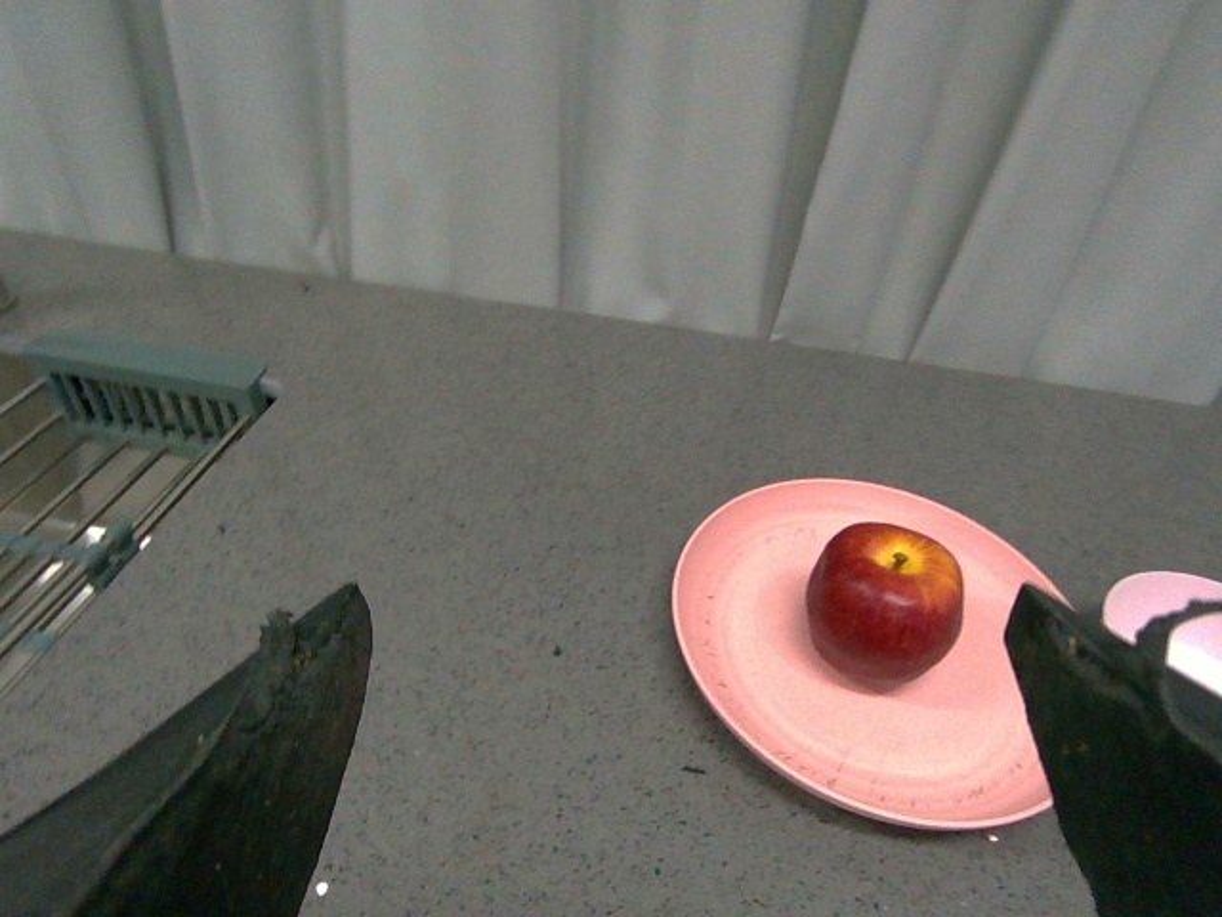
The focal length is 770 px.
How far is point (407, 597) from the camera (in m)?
0.441
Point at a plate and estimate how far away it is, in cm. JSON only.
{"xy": [936, 753], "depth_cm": 37.6}
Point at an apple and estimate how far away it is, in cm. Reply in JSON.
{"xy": [884, 591], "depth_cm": 36.2}
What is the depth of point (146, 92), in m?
0.698
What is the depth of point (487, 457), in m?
0.547
